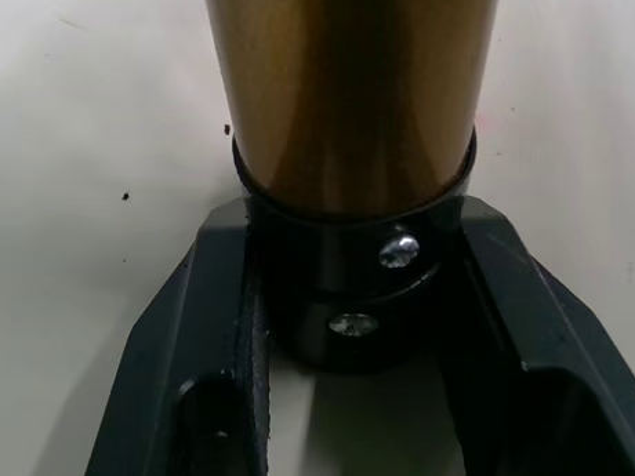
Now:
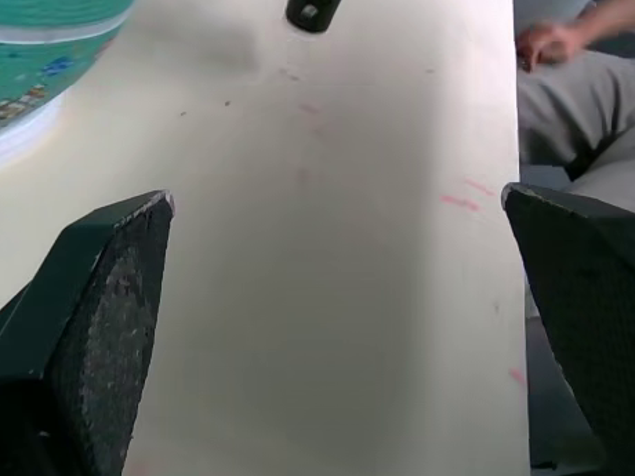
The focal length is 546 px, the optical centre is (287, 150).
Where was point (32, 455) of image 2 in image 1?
on the gripper
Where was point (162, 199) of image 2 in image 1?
on the gripper
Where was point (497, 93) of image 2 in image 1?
out of view
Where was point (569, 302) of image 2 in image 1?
on the gripper
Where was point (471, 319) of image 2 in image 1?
out of view
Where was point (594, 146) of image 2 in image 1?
out of view
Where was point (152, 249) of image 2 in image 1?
on the gripper
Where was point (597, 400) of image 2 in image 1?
on the gripper
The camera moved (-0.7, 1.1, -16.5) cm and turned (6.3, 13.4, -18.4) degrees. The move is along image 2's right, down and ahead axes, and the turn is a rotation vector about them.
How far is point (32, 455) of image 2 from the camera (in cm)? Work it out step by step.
In image 1: it moves with the camera, so can't triangulate
Estimated depth ≈ 5.8 cm
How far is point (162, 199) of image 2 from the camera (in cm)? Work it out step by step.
In image 1: it moves with the camera, so can't triangulate
Estimated depth ≈ 9.8 cm
